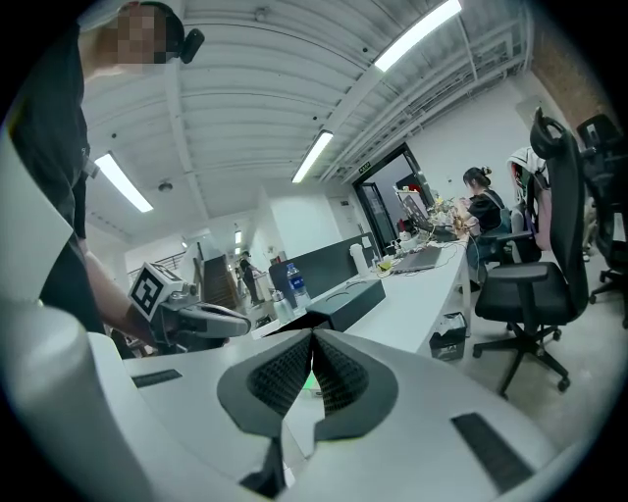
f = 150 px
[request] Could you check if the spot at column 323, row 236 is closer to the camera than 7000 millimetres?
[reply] yes
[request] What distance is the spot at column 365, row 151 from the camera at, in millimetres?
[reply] around 2974 millimetres
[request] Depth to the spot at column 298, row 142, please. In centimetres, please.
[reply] around 215.3 centimetres
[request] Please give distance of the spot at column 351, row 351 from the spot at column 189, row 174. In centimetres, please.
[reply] around 261.0 centimetres
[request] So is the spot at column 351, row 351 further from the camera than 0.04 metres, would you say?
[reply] yes
